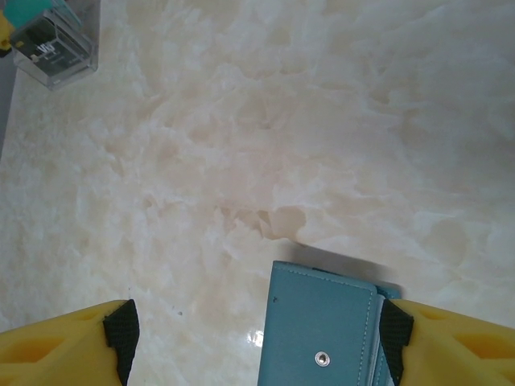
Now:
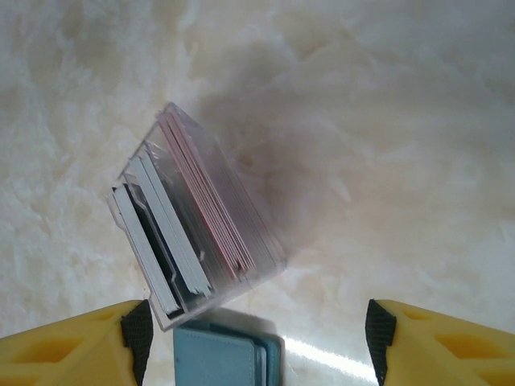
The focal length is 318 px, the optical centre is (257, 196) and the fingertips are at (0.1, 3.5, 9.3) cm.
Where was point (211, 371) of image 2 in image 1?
[316, 314]
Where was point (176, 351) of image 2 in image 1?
[274, 289]
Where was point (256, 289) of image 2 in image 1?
[376, 234]
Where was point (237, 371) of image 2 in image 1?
[351, 315]
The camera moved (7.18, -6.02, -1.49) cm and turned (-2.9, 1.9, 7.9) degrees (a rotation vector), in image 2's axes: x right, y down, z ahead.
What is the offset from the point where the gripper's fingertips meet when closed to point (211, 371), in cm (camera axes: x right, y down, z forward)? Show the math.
In image 1: (316, 314)
Lens distortion: small
With the camera's turn undone = (316, 314) rotated by (2.9, -1.9, -7.9) degrees = (318, 287)
Shift in x = 318 - 211 = 107 px
Pixels from centre = 318 - 257 = 61 px
Depth = (focal length * move right - pixels from centre * move ahead) / shift = (318 * 7.18 - 61 * (-1.49)) / 107 = (2283.24 - (-90.89)) / 107 = 2374.13 / 107 = 22.2 cm
Right of the camera: about -3.3 cm
Down from the camera: about 12.4 cm
Offset = (right, down, depth) - fingertips = (-3.3, 12.4, 22.2) - (0.1, 3.5, 9.3) = (-3.4, 8.9, 12.9) cm
Would closing now pinch that exact spot? no
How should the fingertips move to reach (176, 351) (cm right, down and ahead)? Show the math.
In image 1: (274, 289)
Lens distortion: small
With the camera's turn undone = (274, 289) rotated by (2.9, -1.9, -7.9) degrees = (275, 269)
Shift in x = 275 - 176 = 99 px
Pixels from centre = 275 - 257 = 18 px
Depth = (focal length * move right - pixels from centre * move ahead) / shift = (318 * 7.18 - 18 * (-1.49)) / 99 = (2283.24 - (-26.82)) / 99 = 2310.06 / 99 = 23.3 cm
Right of the camera: about -6.0 cm
Down from the camera: about 11.5 cm
Offset = (right, down, depth) - fingertips = (-6.0, 11.5, 23.3) - (0.1, 3.5, 9.3) = (-6.1, 8.0, 14.0) cm
Would closing now pinch that exact spot? no
